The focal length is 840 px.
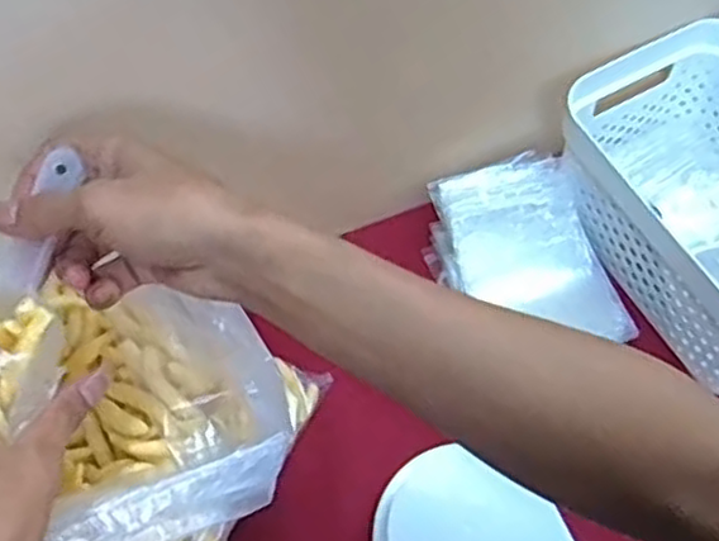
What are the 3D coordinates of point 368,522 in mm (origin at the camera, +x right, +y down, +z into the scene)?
(7, 176, 576)

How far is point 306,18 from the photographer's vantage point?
493mm

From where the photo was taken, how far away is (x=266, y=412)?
0.449 metres

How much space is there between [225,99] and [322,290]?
0.177m

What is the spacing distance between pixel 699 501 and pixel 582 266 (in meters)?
0.334

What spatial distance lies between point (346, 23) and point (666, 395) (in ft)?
0.966

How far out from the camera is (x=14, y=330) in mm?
399

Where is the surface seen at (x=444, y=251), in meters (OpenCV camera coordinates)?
(0.071, -0.015, 0.681)

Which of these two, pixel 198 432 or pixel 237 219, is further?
pixel 198 432

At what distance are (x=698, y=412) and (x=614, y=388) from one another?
37 mm

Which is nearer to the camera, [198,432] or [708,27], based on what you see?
[198,432]

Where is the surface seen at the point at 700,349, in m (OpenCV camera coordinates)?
(0.260, 0.060, 0.621)

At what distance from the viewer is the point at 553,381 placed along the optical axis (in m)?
0.356

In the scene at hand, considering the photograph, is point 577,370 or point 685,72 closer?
point 577,370

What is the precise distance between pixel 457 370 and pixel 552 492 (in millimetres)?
74

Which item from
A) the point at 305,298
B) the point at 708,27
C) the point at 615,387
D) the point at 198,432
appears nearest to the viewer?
the point at 615,387

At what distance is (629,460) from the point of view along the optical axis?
1.145 ft

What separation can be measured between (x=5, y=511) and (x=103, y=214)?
0.429 feet

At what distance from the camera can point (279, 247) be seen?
1.237 ft

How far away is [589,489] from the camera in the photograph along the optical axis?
1.201 ft

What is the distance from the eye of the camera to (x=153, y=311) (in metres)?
0.514

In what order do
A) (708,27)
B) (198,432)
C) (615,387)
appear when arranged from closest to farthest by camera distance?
(615,387) < (198,432) < (708,27)

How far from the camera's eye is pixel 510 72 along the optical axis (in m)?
0.642
